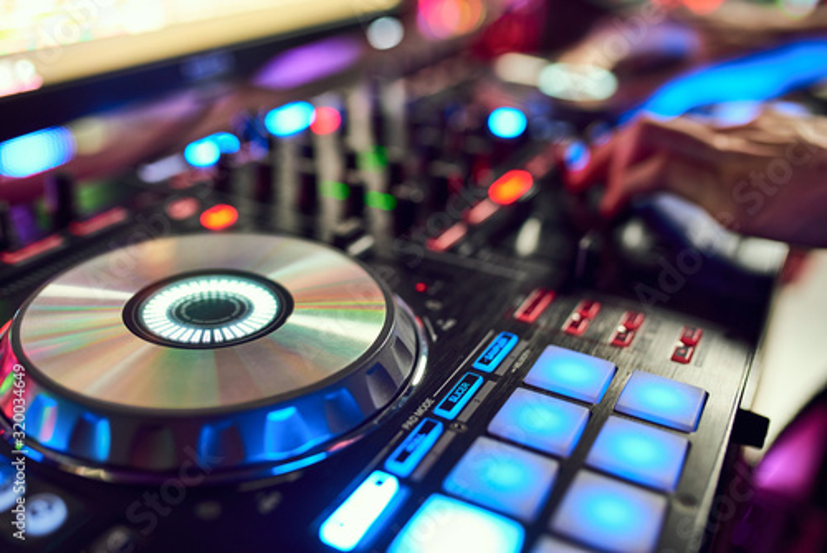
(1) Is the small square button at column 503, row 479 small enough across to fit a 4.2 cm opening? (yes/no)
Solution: yes
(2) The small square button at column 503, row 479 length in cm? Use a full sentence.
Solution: The physical length of the small square button at column 503, row 479 comes to roughly 3.2 cm.
